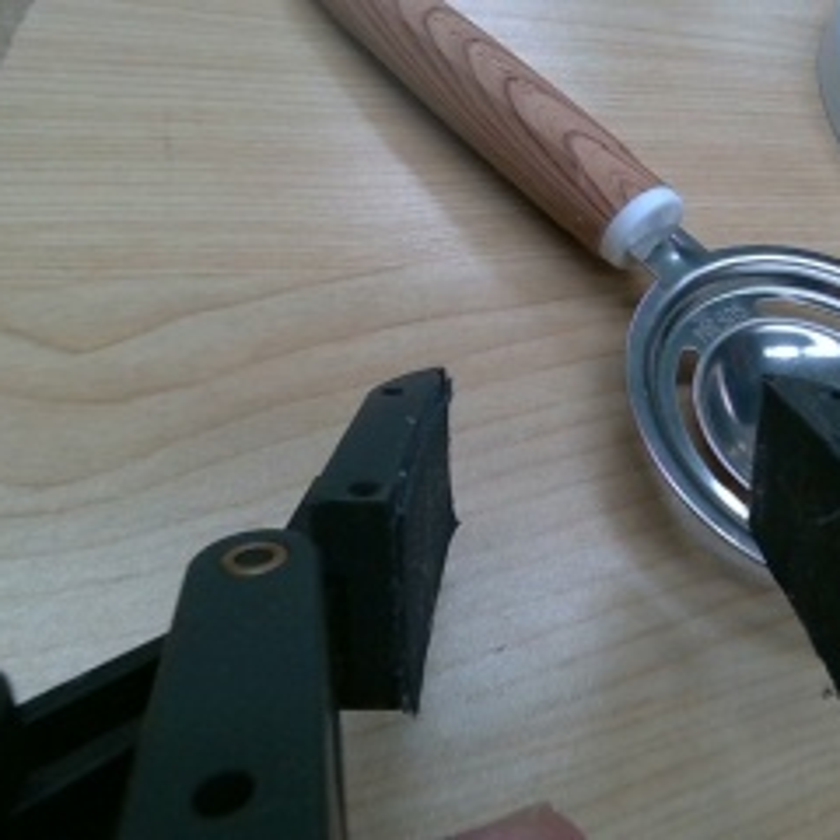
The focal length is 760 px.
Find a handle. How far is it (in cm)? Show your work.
Position in the image: (540, 141)
Endpoints: (473, 143), (534, 75)
Size in the image = √((534 − 473)² + (143 − 75)²) = 91 px
True size ≈ 1.8 cm
Distance = focal length × true size / size in the image = 760 × 1.8 / 91 = 15.0 cm
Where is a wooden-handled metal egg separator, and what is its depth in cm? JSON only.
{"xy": [754, 313], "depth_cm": 14.1}
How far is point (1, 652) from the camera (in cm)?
9.9
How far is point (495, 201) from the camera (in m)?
0.16
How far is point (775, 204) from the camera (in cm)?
18.0
